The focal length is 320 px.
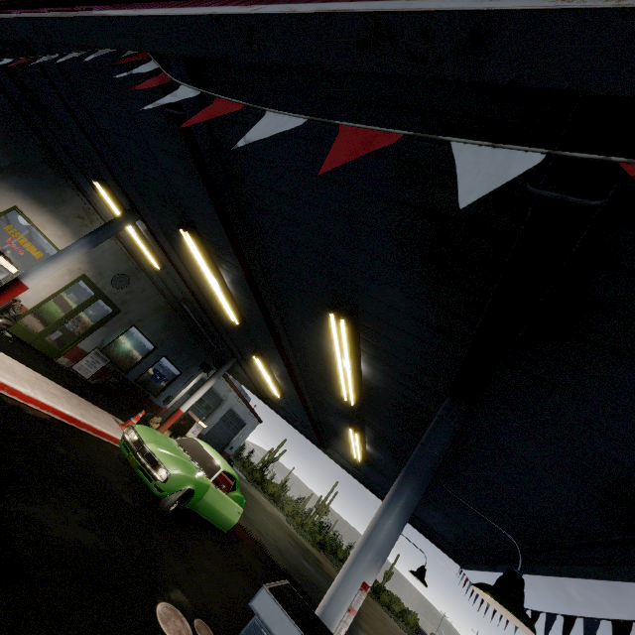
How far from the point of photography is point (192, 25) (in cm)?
229

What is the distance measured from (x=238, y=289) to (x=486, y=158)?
20.0 feet

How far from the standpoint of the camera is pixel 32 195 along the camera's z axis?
8.38m

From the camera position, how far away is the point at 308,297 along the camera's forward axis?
15.8ft

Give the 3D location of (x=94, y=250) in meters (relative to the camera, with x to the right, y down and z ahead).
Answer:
(-7.08, -2.13, 10.09)

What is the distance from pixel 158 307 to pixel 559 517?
13.2 meters

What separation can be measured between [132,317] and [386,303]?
11.6m

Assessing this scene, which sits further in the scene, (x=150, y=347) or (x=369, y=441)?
(x=150, y=347)

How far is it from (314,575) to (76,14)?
2079cm

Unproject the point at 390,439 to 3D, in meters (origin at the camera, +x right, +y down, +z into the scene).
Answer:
(1.60, 2.67, 6.98)

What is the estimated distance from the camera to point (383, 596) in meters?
38.7

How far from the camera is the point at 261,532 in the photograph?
1436cm

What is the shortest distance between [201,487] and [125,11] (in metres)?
8.45

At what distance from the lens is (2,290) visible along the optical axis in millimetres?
5852

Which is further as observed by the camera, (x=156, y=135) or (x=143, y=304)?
(x=143, y=304)

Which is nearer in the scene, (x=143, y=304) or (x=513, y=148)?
(x=513, y=148)

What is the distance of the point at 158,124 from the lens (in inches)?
166

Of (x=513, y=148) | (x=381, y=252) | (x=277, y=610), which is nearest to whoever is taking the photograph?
(x=513, y=148)

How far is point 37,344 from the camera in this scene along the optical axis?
10.1 m

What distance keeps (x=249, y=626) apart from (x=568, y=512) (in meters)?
4.39

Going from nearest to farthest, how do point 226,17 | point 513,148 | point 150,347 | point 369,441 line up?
point 513,148
point 226,17
point 369,441
point 150,347

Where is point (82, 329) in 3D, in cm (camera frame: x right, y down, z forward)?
(-813, 43, 1100)

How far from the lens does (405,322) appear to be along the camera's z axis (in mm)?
3629
